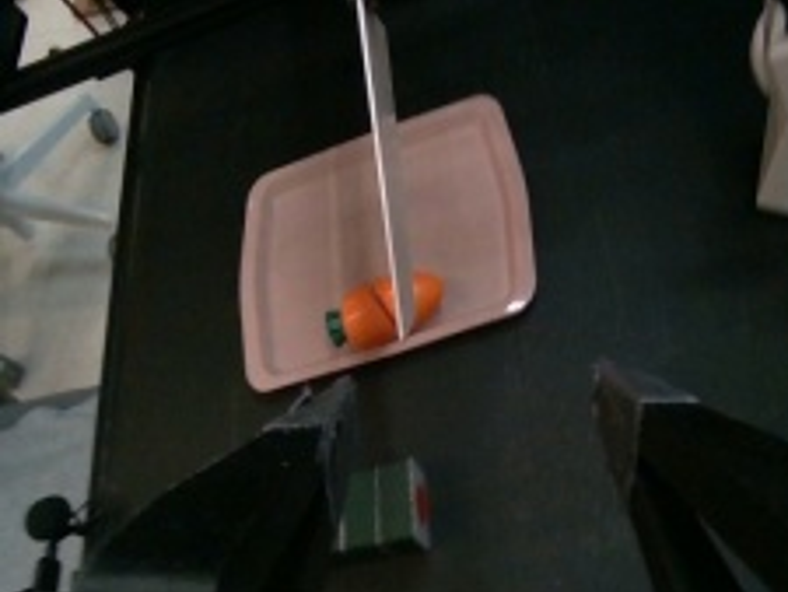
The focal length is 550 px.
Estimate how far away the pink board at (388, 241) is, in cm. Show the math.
Real span ≈ 22.6 cm
Edges: (244, 289), (524, 196)
Span in the image = √((524 - 244)² + (289 - 196)²) = 295 px
Depth = focal length · real span / span in the image = 550 · 22.6 / 295 = 42.1 cm
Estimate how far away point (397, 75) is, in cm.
49.0
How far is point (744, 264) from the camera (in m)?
0.361
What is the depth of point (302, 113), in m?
0.502
